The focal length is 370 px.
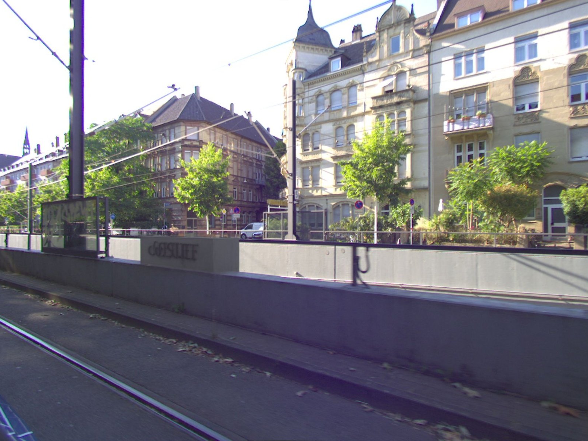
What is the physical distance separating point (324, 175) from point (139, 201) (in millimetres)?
28663

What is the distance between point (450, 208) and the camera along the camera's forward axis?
28.8m

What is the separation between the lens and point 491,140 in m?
26.9

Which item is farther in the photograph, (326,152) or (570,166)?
(326,152)

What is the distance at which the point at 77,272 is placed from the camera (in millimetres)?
7486

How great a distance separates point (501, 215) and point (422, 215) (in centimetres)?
545

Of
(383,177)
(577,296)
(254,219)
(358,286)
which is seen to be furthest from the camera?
(254,219)

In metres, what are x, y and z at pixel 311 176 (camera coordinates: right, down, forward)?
(1.74, -4.30, 36.88)

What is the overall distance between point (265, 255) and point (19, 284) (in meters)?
8.23

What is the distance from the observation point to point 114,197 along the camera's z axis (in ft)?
142

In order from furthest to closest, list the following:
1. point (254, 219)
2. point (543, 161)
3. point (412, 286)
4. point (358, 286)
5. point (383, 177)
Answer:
1. point (254, 219)
2. point (543, 161)
3. point (383, 177)
4. point (358, 286)
5. point (412, 286)

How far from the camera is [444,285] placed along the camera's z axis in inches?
422

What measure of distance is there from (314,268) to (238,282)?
13.5 feet

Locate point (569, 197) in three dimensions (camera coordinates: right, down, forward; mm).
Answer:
(16158, -1287, 21872)

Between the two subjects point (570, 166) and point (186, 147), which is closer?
point (570, 166)

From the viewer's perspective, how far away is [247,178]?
61.1m

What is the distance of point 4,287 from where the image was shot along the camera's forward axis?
869 cm

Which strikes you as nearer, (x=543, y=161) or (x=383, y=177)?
(x=383, y=177)

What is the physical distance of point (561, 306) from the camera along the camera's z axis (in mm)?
9064

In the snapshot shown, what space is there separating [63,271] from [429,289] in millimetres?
9544

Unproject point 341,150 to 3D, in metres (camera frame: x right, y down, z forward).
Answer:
(4.49, -6.43, 34.55)

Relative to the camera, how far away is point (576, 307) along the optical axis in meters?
8.89

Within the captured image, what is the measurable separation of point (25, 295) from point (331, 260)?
29.0 ft
